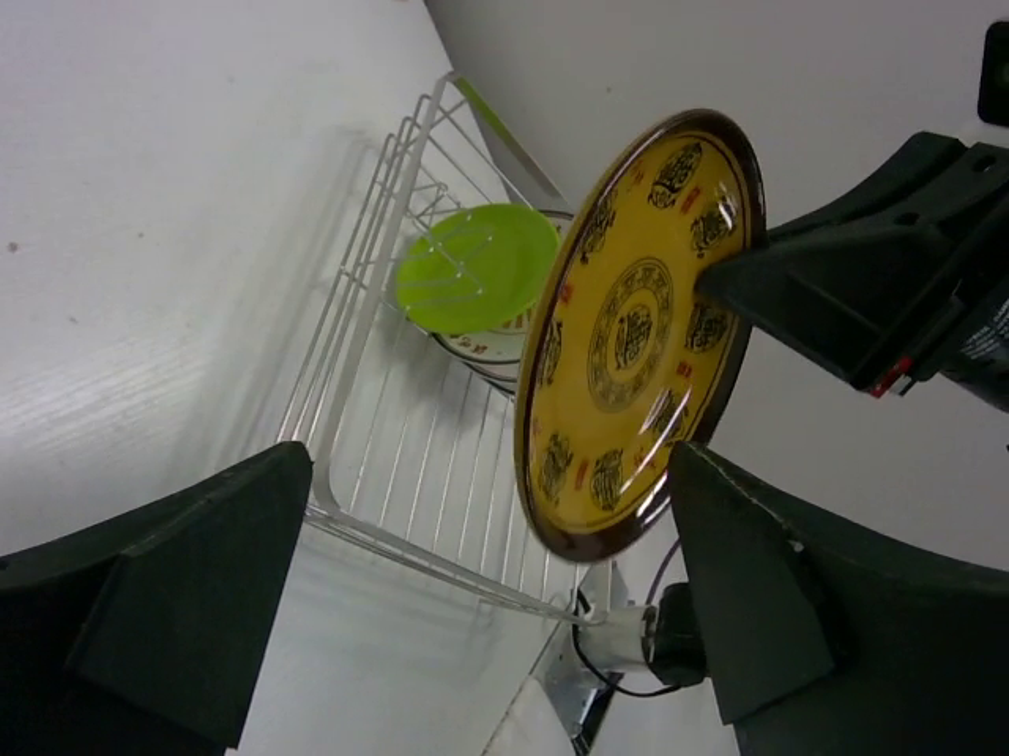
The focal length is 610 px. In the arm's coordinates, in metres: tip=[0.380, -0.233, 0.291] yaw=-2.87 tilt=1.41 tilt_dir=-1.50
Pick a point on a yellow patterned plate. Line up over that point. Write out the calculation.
Yellow patterned plate: at (632, 361)
Where the gripper would land: (68, 562)
Gap right in the image ~ 0.073 m
Gap up in the image ~ 0.052 m
Image right, in the arm's axes = (cos(yaw), sin(yaw)) = (cos(-2.87), sin(-2.87)) = (-0.963, -0.268)
Image up, in the arm's axes = (-sin(yaw), cos(yaw)) = (0.268, -0.963)
Move = gap right * image right + gap up * image up = 0.073 * (-0.963, -0.268) + 0.052 * (0.268, -0.963) = (-0.056, -0.070) m
New position = tip + move = (0.380, -0.233) + (-0.056, -0.070) = (0.324, -0.303) m
Distance to move = sqrt((-0.056)**2 + (-0.070)**2) = 0.090 m
Already lined up (within 0.02 m)? 0.090 >= 0.02, so no
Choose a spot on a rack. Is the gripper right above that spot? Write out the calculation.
Rack: at (404, 432)
Where the gripper would land: (68, 562)
Gap right in the image ~ 0.218 m
Gap up in the image ~ 0.135 m
Image right, in the arm's axes = (cos(yaw), sin(yaw)) = (cos(-2.87), sin(-2.87)) = (-0.963, -0.268)
Image up, in the arm's axes = (-sin(yaw), cos(yaw)) = (0.268, -0.963)
Move = gap right * image right + gap up * image up = 0.218 * (-0.963, -0.268) + 0.135 * (0.268, -0.963) = (-0.174, -0.188) m
New position = tip + move = (0.380, -0.233) + (-0.174, -0.188) = (0.206, -0.421) m
Distance to move = sqrt((-0.174)**2 + (-0.188)**2) = 0.256 m
Lined up (within 0.02 m)? 0.256 >= 0.02, so no
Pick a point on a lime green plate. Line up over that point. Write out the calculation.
Lime green plate: at (467, 276)
Where the gripper would land: (68, 562)
Gap right in the image ~ 0.207 m
Gap up in the image ~ 0.255 m
Image right, in the arm's axes = (cos(yaw), sin(yaw)) = (cos(-2.87), sin(-2.87)) = (-0.963, -0.268)
Image up, in the arm's axes = (-sin(yaw), cos(yaw)) = (0.268, -0.963)
Move = gap right * image right + gap up * image up = 0.207 * (-0.963, -0.268) + 0.255 * (0.268, -0.963) = (-0.131, -0.301) m
New position = tip + move = (0.380, -0.233) + (-0.131, -0.301) = (0.249, -0.534) m
Distance to move = sqrt((-0.131)**2 + (-0.301)**2) = 0.328 m
Already lined up (within 0.02 m)? 0.328 >= 0.02, so no
